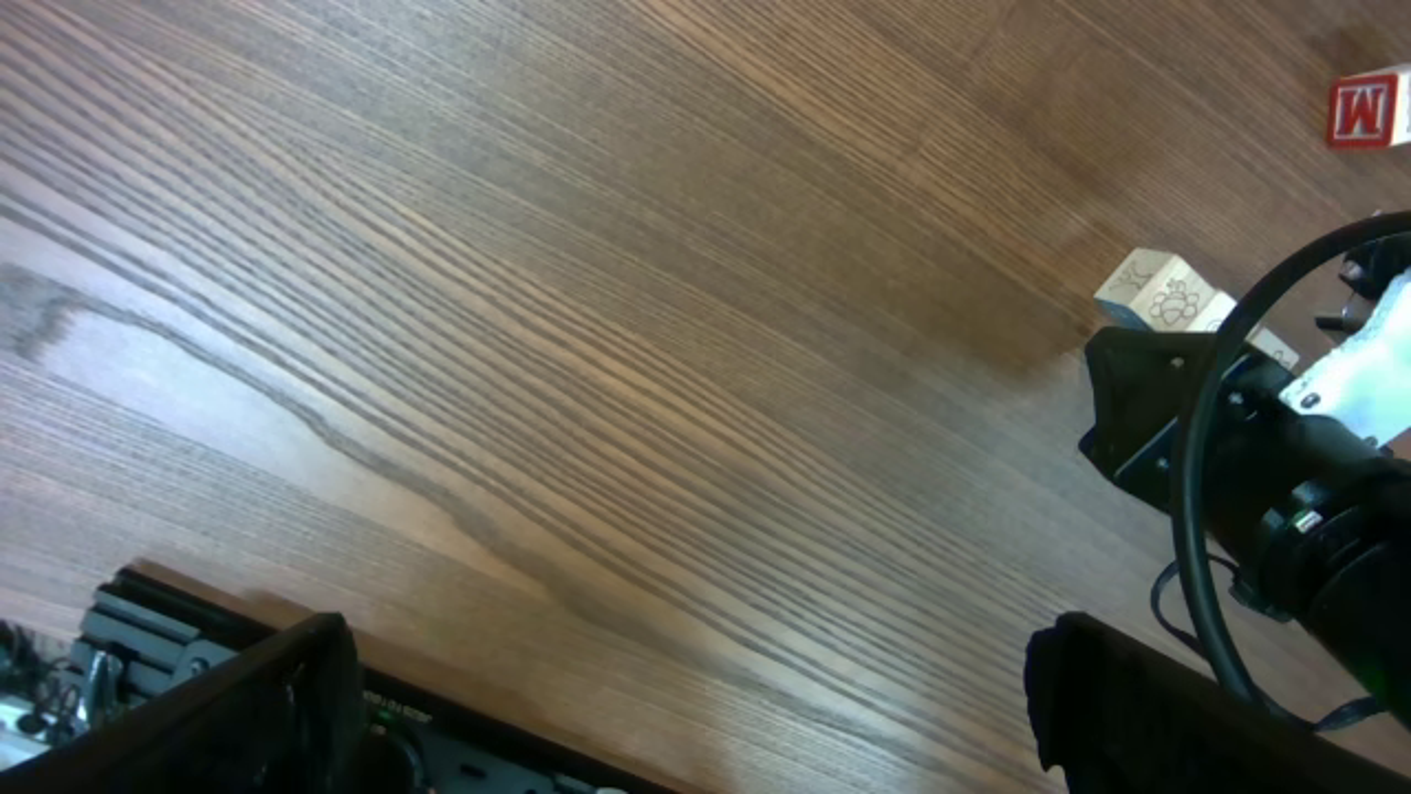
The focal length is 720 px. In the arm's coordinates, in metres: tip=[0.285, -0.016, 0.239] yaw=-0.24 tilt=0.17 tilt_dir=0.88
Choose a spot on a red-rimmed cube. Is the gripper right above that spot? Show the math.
Red-rimmed cube: at (1370, 120)
Where the gripper would land: (663, 312)
Error right in the picture ~ 0.313 m
Error up in the picture ~ 0.089 m
Picture right, in the arm's axes = (cos(yaw), sin(yaw)) = (cos(-0.24), sin(-0.24)) = (0.971, -0.238)
Picture up, in the arm's axes = (-sin(yaw), cos(yaw)) = (0.238, 0.971)
Move = error right * picture right + error up * picture up = 0.313 * (0.971, -0.238) + 0.089 * (0.238, 0.971) = (0.325, 0.012) m
Goal = tip + move = (0.285, -0.016) + (0.325, 0.012) = (0.610, -0.004) m
Distance to move = sqrt(0.325**2 + 0.012**2) = 0.325 m
Lined up (within 0.02 m)? 0.325 >= 0.02, so no
